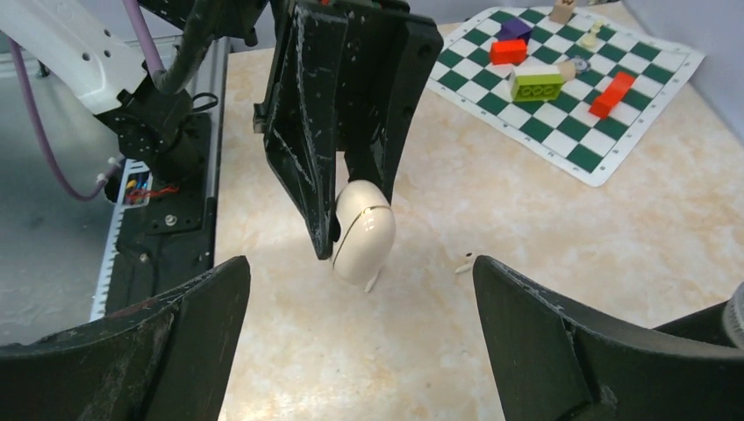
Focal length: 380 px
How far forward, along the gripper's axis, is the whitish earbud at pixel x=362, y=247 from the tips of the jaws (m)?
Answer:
0.025
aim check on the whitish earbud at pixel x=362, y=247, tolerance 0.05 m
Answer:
yep
